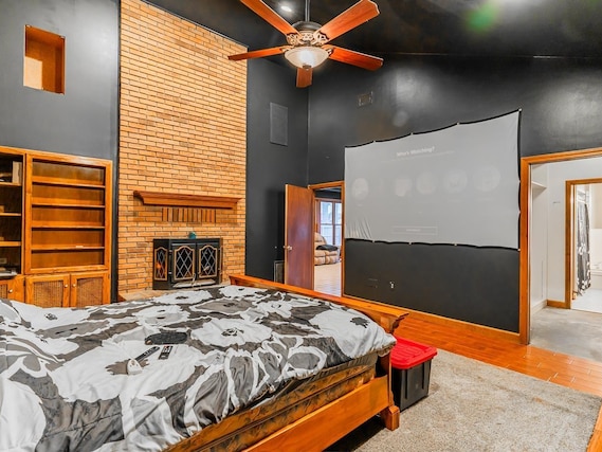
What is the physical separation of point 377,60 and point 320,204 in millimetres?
9849

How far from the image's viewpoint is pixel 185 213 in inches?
196

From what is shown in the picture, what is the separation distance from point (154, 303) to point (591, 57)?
4518 mm

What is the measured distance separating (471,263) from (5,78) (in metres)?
5.55

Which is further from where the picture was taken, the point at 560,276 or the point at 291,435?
the point at 560,276

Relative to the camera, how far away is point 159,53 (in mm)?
4691

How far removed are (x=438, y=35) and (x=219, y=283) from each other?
422 cm

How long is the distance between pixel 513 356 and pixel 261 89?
5122mm

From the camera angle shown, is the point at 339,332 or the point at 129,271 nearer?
the point at 339,332

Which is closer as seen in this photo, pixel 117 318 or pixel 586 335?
pixel 117 318

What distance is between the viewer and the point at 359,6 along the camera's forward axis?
2434 millimetres

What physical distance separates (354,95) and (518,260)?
345 centimetres

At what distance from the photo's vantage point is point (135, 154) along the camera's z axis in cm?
454

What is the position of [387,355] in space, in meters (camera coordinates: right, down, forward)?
(0.55, 0.81, 2.18)

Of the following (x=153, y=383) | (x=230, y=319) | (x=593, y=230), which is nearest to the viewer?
(x=153, y=383)

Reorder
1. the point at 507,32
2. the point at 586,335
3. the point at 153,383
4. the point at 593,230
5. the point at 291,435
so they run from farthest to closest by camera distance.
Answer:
the point at 593,230 > the point at 586,335 > the point at 507,32 > the point at 291,435 > the point at 153,383

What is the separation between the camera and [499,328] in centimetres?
397

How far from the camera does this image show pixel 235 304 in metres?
2.47

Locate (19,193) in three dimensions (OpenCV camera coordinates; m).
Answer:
(-2.96, -0.35, 3.80)

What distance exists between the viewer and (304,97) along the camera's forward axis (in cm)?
639

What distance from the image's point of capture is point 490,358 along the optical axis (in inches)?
133

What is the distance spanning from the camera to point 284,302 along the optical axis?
2.52 m

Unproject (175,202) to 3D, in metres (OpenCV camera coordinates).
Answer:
(-1.71, -0.32, 4.83)
